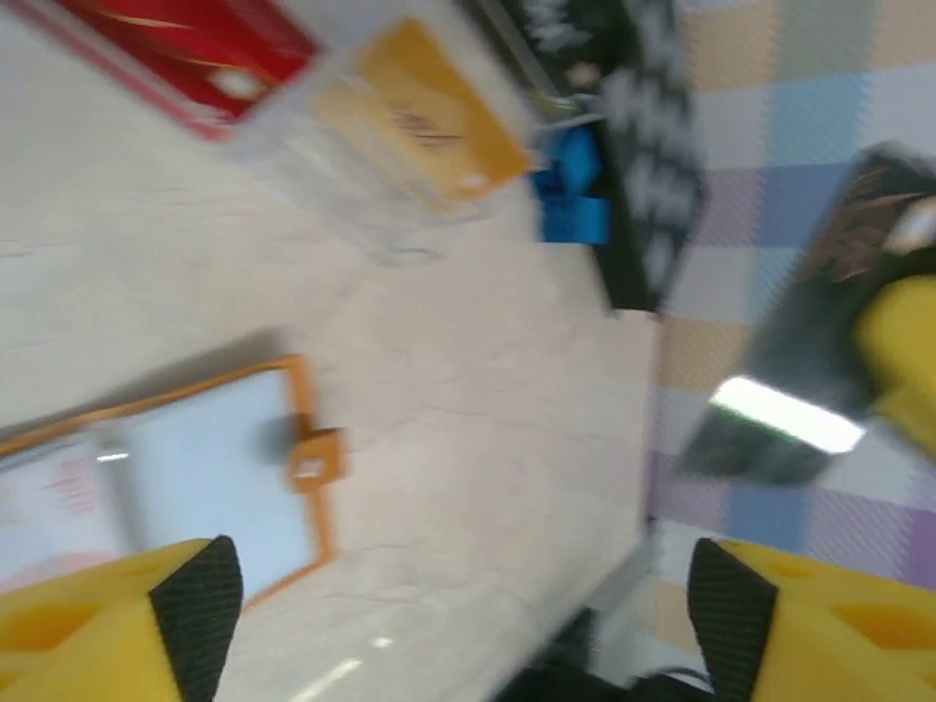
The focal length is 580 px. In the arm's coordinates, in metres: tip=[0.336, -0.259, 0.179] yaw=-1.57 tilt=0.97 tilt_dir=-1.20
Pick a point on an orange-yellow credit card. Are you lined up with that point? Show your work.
Orange-yellow credit card: pixel (424, 110)
Spot straight below the gripper: (69, 421)
Offset right in the image: about 0.114 m
Offset up in the image: about 0.109 m
Image right, in the arm's axes = (cos(yaw), sin(yaw)) = (cos(-1.57), sin(-1.57)) = (0.001, -1.000)
Image up, in the arm's axes = (-sin(yaw), cos(yaw)) = (1.000, 0.001)
Move = offset right * image right + offset up * image up = 0.114 * (0.001, -1.000) + 0.109 * (1.000, 0.001) = (0.109, -0.114) m
Goal = tip + move = (0.336, -0.259) + (0.109, -0.114) = (0.445, -0.373) m
Distance to move = sqrt(0.109^2 + (-0.114)^2) = 0.158 m
Lined up (within 0.02 m)? 0.158 >= 0.02, so no
